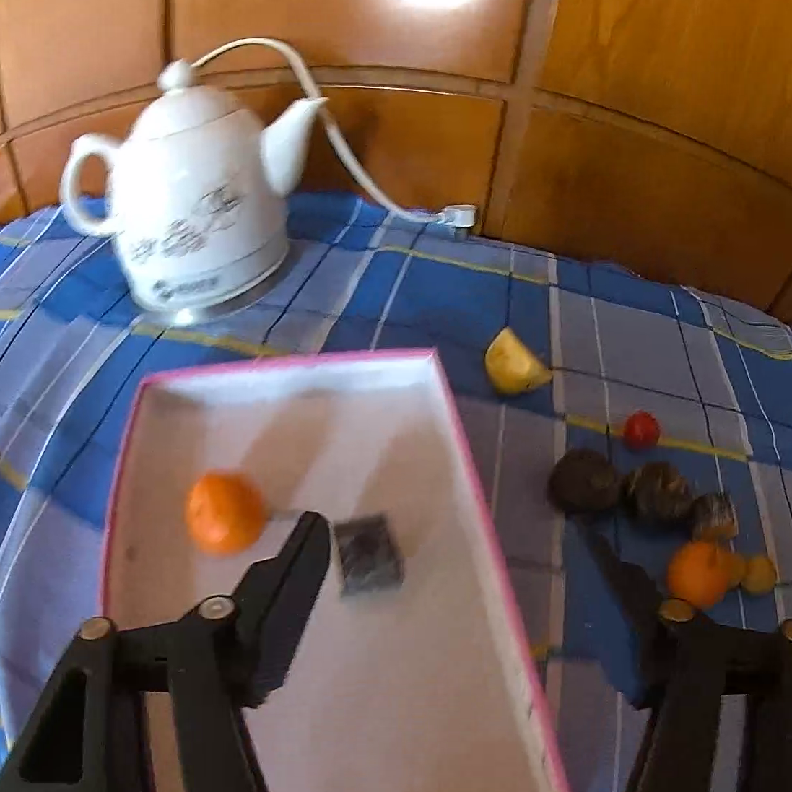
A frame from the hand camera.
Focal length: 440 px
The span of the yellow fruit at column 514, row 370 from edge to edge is 4 centimeters.
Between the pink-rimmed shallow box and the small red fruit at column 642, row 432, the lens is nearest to the pink-rimmed shallow box.
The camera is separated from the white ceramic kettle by 24 centimeters.
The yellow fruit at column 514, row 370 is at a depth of 28 centimeters.
